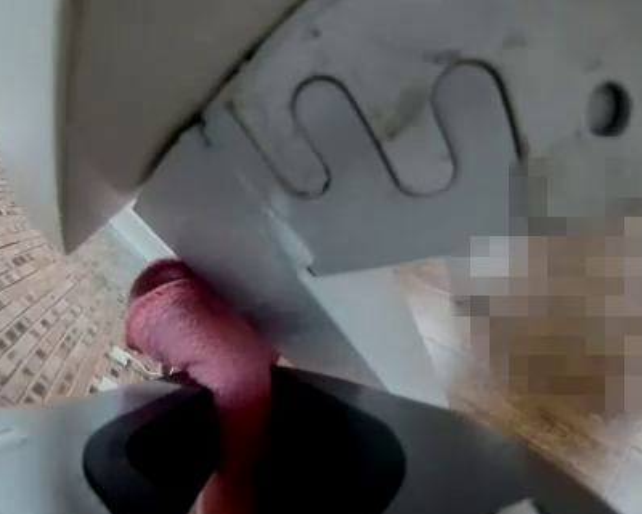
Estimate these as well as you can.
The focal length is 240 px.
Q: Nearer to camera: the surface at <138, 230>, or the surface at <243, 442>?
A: Going with the surface at <243, 442>.
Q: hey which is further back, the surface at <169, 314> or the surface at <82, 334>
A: The surface at <82, 334>, by depth.
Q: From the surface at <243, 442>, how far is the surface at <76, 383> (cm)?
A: Straight line: 94.4 centimeters.
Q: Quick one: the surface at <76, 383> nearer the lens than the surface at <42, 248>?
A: Yes.
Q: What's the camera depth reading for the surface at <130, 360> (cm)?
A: About 89.6 centimeters from the camera.
